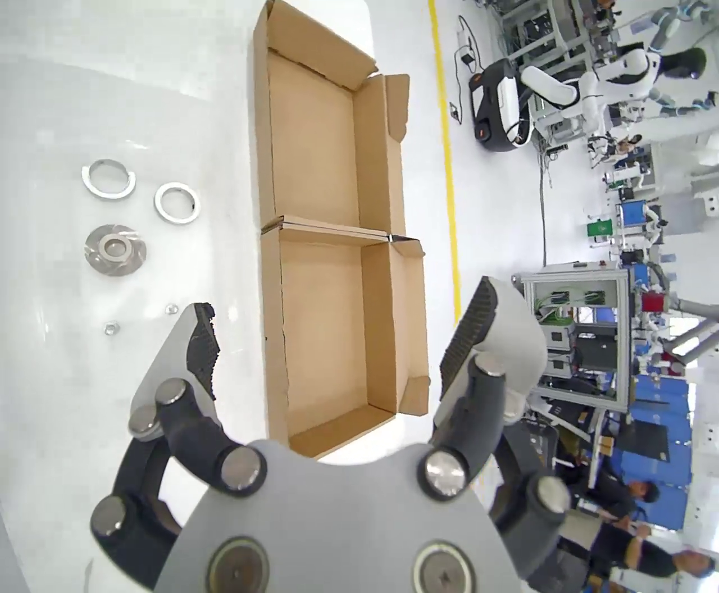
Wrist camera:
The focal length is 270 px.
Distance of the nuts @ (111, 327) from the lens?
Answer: 11.4 in
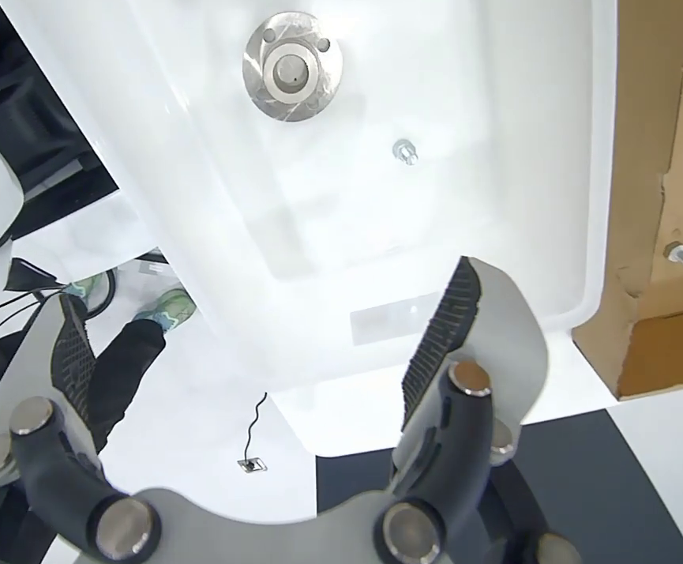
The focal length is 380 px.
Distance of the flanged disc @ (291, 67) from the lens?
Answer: 8.3 in
